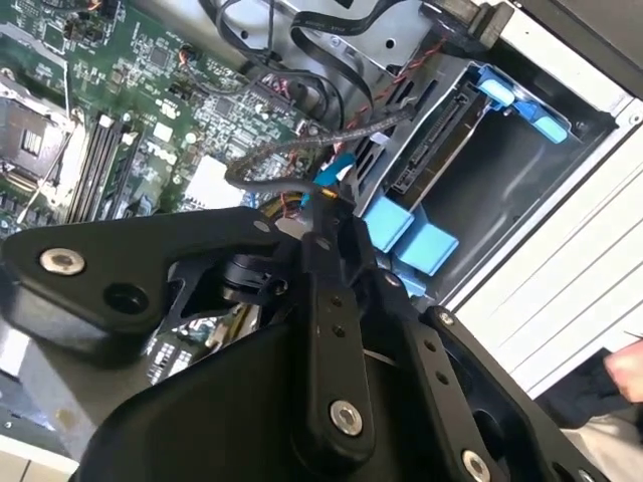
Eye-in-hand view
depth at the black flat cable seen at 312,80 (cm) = 30.3
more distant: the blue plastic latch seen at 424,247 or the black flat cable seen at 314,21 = blue plastic latch
